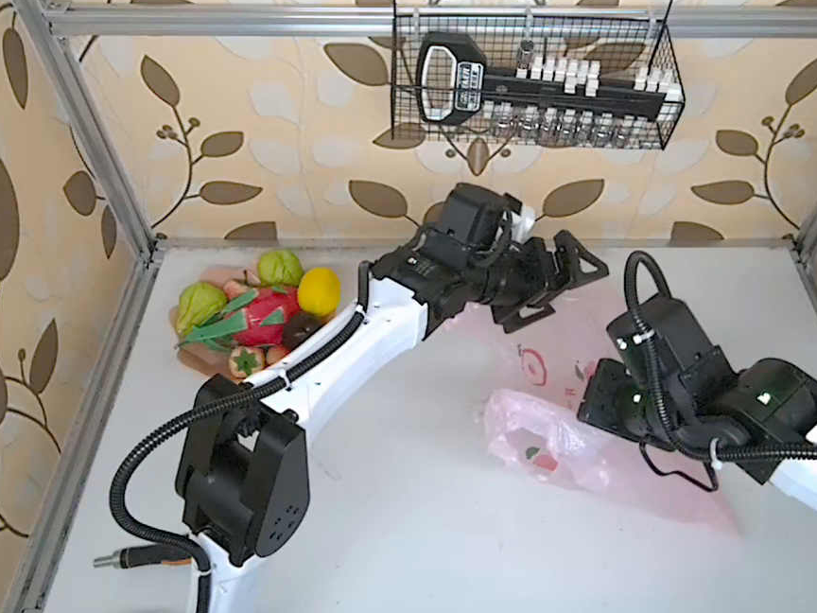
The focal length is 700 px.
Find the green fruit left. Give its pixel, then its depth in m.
(199, 300), 1.039 m
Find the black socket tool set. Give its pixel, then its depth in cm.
(551, 95), 84.5 cm
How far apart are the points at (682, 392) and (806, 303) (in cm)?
74.8
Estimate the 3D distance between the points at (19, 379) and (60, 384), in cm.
8.8
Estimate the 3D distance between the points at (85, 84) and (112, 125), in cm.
7.5
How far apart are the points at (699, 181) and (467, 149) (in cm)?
39.1
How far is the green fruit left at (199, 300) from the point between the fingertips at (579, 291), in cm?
56.2
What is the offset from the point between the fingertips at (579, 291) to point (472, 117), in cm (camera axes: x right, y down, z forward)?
-12.5, -22.7, 6.4
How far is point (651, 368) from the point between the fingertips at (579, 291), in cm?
27.9
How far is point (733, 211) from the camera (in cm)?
119.1
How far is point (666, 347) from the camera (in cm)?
54.9
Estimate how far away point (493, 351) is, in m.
0.993
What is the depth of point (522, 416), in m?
0.699
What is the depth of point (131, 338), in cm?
112.9
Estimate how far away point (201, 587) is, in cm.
57.4
